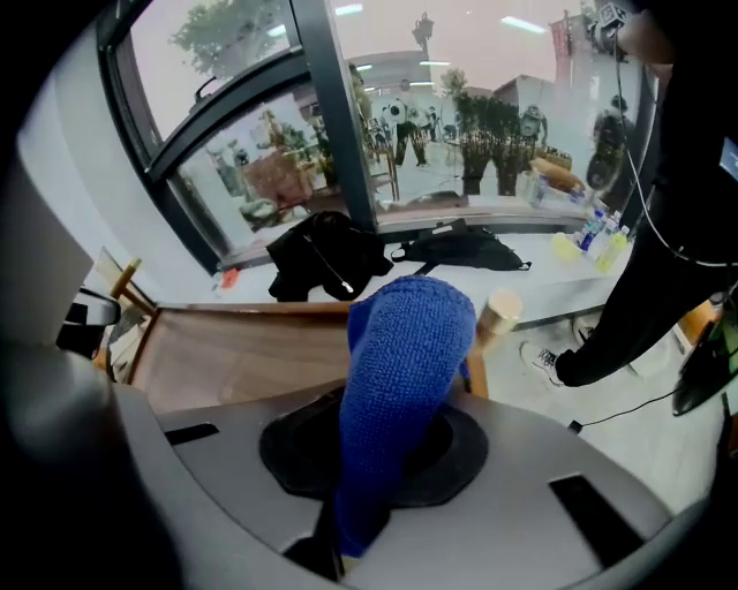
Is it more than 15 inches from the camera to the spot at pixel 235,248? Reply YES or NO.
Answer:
YES
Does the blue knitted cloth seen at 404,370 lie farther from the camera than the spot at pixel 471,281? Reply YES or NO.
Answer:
NO
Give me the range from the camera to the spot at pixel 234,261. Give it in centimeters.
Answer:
I'd say 77.8 centimeters.
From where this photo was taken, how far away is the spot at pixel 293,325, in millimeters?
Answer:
Estimated at 170 millimeters.
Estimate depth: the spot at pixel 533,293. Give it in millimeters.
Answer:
Around 434 millimeters.
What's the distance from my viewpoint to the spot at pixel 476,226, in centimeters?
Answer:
Its depth is about 57.0 centimeters.
